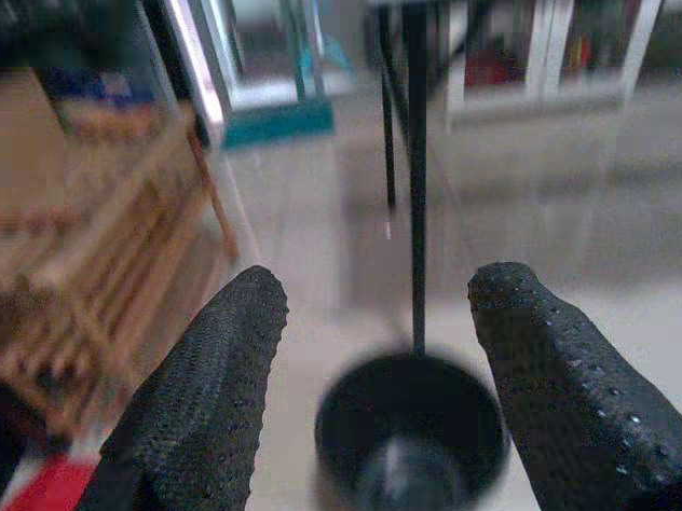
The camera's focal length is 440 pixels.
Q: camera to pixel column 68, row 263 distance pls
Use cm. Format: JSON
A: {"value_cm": 61.4}
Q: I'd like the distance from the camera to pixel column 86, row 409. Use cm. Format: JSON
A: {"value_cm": 88.9}
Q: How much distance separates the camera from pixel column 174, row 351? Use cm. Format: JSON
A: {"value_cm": 6.8}
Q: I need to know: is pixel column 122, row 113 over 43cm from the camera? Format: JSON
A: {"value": true}
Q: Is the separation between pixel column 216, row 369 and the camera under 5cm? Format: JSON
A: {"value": false}
